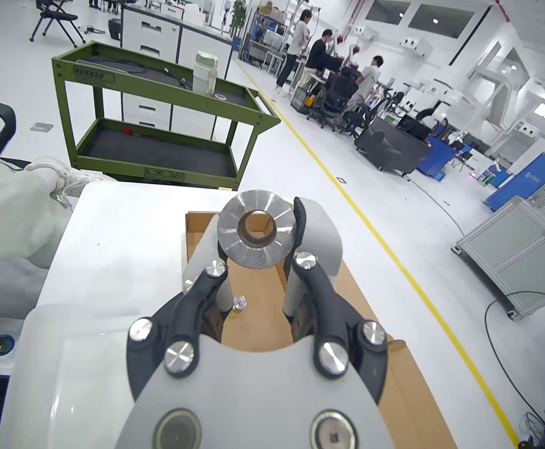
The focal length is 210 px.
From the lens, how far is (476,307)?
184.0 cm

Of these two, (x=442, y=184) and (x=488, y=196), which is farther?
(x=488, y=196)

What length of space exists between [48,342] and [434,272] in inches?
98.41

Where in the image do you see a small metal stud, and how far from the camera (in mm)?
(239,302), 376 mm

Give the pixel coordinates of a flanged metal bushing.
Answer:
(255,251)

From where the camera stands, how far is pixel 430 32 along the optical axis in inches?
222.52

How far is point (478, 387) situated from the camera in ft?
4.04

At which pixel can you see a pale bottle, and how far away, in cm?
(205, 72), 68.7 cm

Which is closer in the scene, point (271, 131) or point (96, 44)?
point (96, 44)

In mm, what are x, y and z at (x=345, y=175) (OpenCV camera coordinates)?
(942, -636, 2671)

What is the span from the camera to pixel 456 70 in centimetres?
547.1

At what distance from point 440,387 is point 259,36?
7.21 meters

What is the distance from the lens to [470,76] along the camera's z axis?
5.33 meters

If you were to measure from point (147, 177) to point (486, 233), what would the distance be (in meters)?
3.15

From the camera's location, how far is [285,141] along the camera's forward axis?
2681mm

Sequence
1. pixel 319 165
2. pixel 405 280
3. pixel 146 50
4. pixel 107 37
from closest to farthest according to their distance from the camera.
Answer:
pixel 146 50 → pixel 405 280 → pixel 319 165 → pixel 107 37

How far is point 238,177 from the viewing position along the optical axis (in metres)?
0.95

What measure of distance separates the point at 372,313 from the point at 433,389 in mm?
1093

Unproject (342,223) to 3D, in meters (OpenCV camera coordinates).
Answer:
(0.621, -0.006, 1.849)

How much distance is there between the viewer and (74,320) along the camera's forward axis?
305 millimetres
